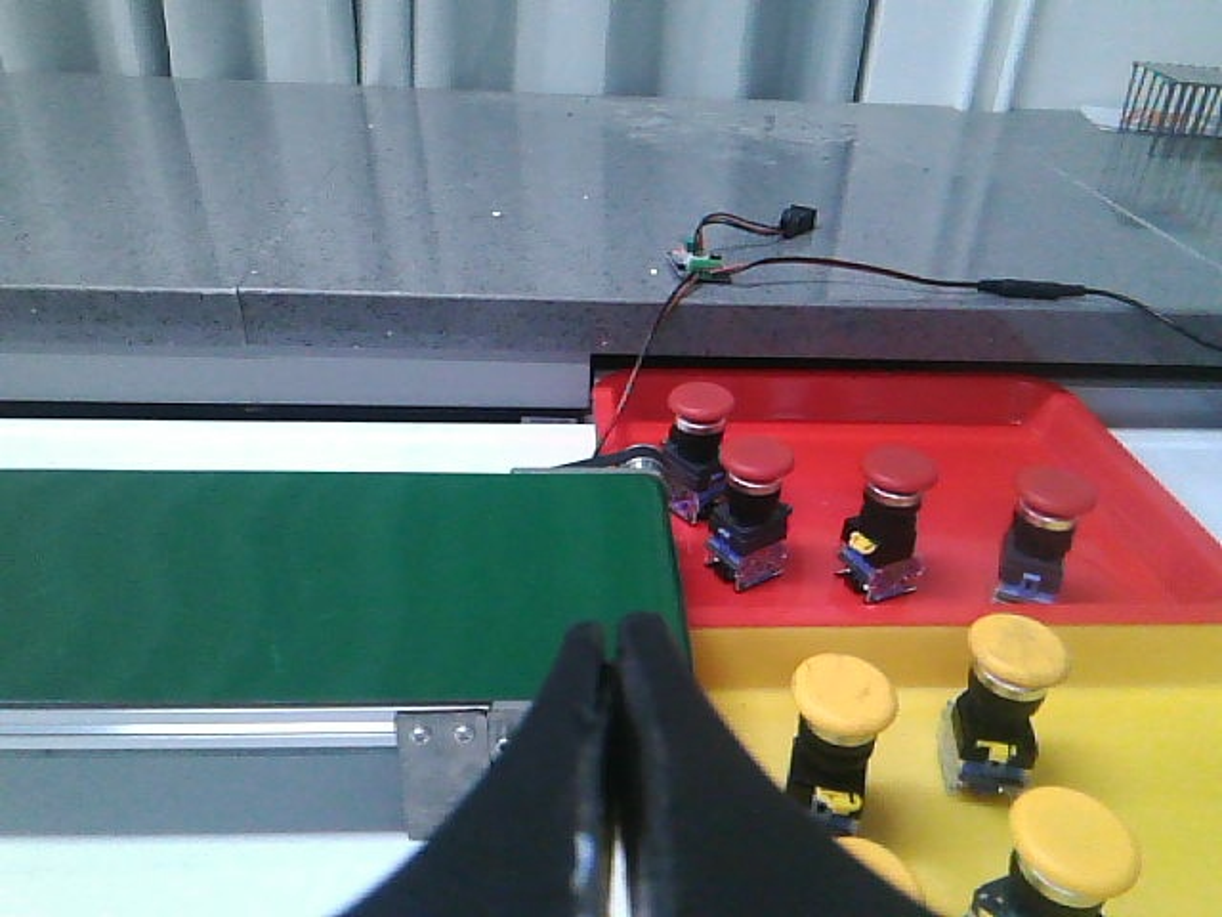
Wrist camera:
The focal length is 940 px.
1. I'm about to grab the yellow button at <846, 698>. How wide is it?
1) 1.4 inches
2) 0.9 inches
1
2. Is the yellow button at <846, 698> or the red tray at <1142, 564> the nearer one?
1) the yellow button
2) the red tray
1
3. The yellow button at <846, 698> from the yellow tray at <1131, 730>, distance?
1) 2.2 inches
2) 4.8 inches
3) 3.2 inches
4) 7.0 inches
4
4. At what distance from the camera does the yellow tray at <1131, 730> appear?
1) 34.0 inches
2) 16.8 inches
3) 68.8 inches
2
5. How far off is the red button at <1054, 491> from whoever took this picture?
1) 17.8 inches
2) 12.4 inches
1
